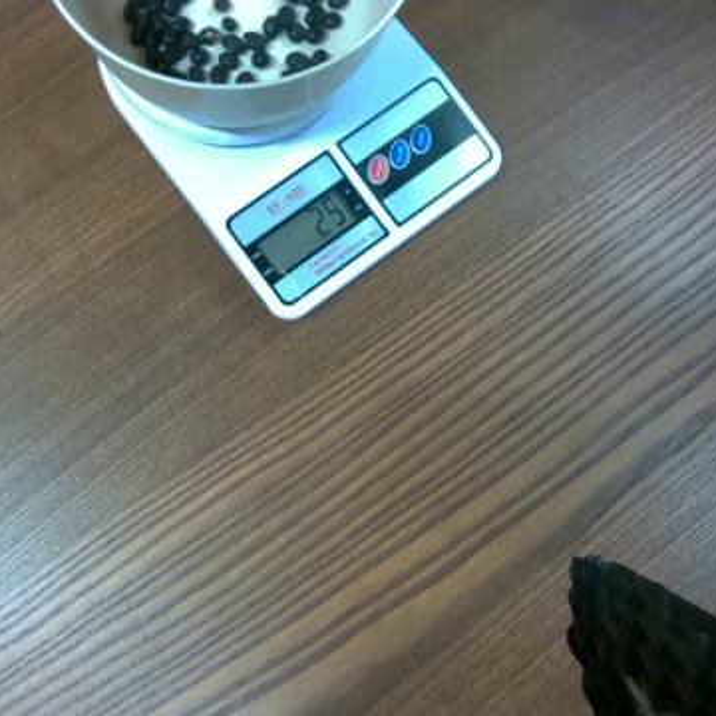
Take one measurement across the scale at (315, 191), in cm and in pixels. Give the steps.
Physical size: about 15.0 cm
Edge pixels: (190, 202), (411, 36)
Apparent size = sqrt((411 - 190)^2 + (202 - 36)^2) = 276 px
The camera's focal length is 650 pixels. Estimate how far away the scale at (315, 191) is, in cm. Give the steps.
Depth = focal length * physical size / apparent size = 650 * 15.0 / 276 = 35.3 cm
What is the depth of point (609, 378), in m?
0.339
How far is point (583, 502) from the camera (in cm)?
32.9
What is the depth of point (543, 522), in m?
0.327
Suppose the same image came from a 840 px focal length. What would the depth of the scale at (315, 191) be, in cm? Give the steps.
Depth = focal length * physical size / apparent size = 840 * 15.0 / 276 = 45.7 cm
